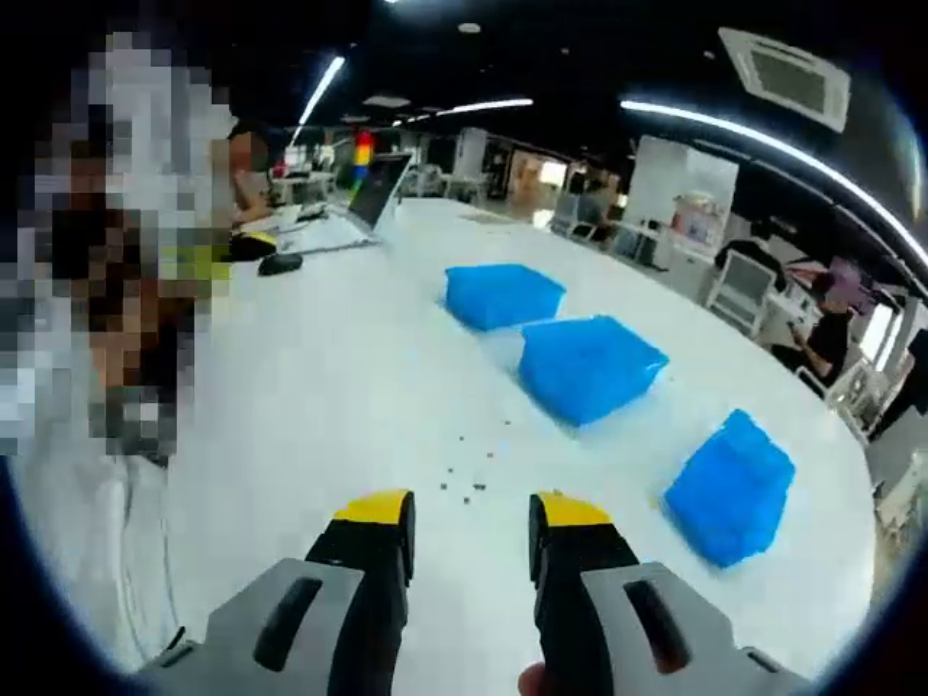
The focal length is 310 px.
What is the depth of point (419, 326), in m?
0.435
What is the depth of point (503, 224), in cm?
121.1
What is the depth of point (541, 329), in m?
0.367
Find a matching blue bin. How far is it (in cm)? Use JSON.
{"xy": [524, 300], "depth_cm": 45.3}
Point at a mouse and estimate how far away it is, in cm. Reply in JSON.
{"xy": [276, 264], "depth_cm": 53.0}
